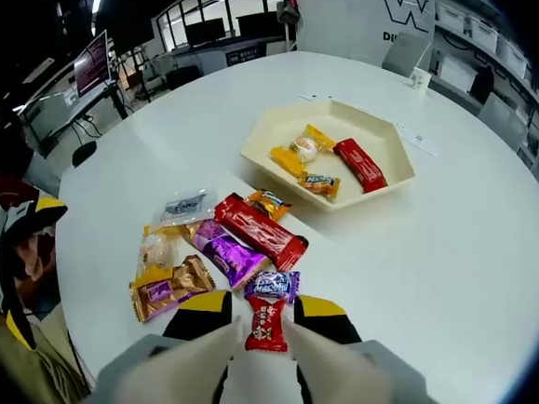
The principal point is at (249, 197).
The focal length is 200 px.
Query: x, y, z in millimetres of the small red crinkly-wrapped candy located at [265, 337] relative to the camera (x right, y down, z forward)?
Result: (4, 96, 119)
Query: What is the position of the red packet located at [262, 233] in millimetres, measured from the camera along the axes x right, y down, z forward?
Result: (2, 24, 166)
